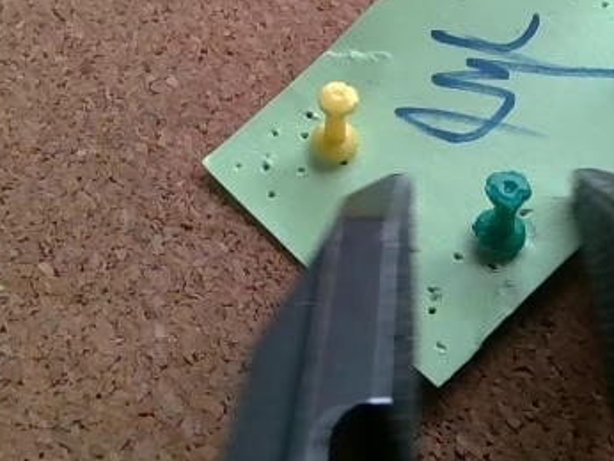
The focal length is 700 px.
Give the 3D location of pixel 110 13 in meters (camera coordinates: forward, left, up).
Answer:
(0.131, 0.036, 0.040)

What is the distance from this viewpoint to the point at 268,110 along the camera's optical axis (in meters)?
0.116

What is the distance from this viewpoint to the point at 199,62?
0.123 meters

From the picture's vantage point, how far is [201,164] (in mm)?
116

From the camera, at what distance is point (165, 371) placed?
0.104m

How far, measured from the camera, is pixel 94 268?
0.366 ft

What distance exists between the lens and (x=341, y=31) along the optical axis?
122 millimetres

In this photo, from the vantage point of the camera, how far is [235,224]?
0.363 ft

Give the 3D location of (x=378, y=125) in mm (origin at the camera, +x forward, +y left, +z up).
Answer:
(112, -12, 17)

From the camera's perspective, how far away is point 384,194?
0.300ft

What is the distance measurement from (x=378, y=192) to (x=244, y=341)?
30 millimetres

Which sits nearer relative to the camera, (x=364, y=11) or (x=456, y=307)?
(x=456, y=307)

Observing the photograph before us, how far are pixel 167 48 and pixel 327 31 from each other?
29 millimetres

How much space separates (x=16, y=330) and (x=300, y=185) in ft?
0.153

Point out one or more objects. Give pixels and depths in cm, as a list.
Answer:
- green note (462, 121): 11.0 cm

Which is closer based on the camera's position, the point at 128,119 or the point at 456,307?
the point at 456,307

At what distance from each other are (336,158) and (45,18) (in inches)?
2.51
